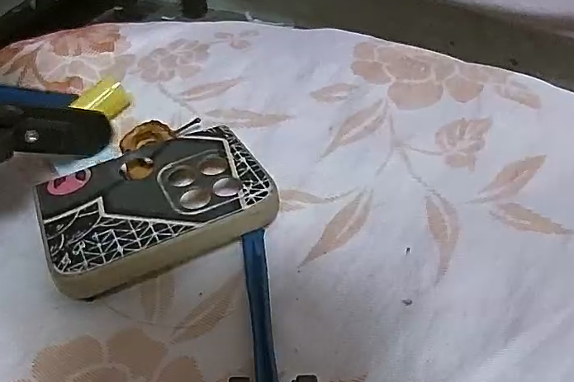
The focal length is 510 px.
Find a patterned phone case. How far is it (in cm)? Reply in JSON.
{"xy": [111, 230], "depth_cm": 14.7}
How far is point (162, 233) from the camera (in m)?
0.146
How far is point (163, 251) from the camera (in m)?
0.145
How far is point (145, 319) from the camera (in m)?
0.142
